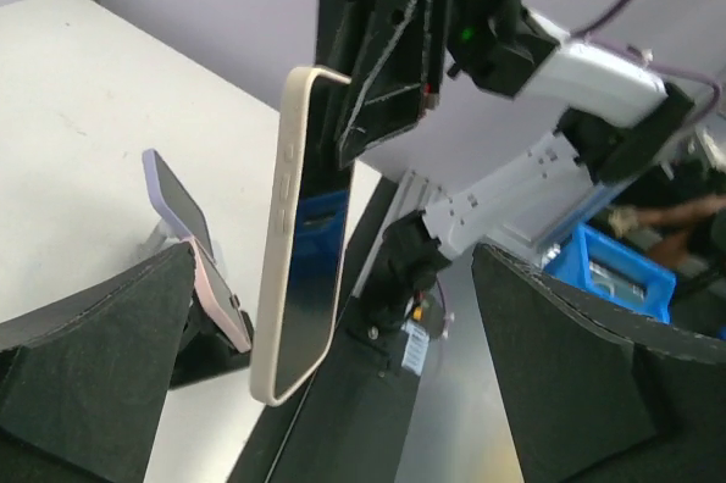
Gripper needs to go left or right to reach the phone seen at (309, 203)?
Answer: left
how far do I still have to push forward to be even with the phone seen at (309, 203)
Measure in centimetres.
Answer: 5.0
